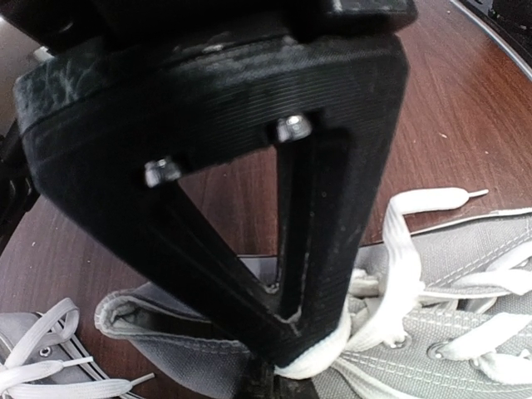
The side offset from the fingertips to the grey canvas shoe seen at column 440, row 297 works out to 6 centimeters to the right.
